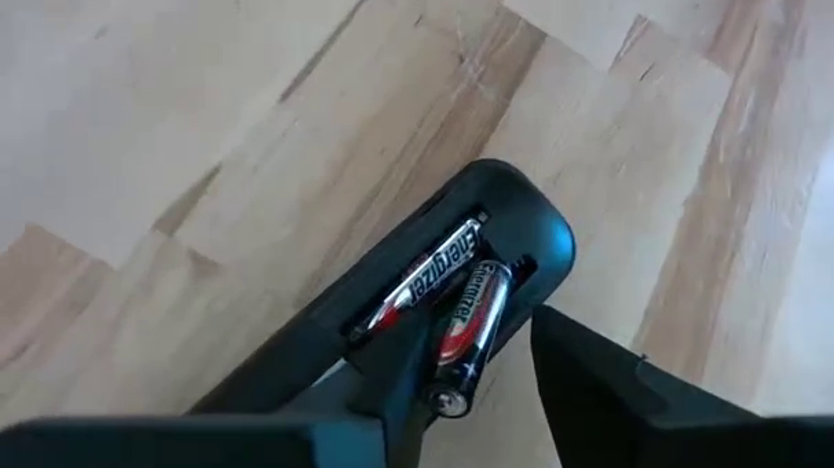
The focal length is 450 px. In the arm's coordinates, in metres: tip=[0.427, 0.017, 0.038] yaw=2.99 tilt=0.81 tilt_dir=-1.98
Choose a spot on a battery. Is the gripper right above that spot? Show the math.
Battery: pixel (472, 329)
Going straight down, the gripper lands at: (485, 329)
Error right in the image: about -0.008 m
Error up in the image: about -0.004 m
Image right, in the arm's axes = (cos(yaw), sin(yaw)) = (cos(2.99), sin(2.99)) = (-0.989, 0.151)
Image up, in the arm's axes = (-sin(yaw), cos(yaw)) = (-0.151, -0.989)
Move = error right * image right + error up * image up = -0.008 * (-0.989, 0.151) + (-0.004) * (-0.151, -0.989) = (0.009, 0.003) m
Goal = tip + move = (0.427, 0.017) + (0.009, 0.003) = (0.436, 0.020) m
Length of the move = sqrt(0.009^2 + 0.003^2) = 0.009 m
Lined up (within 0.02 m)? 0.009 < 0.02, so yes
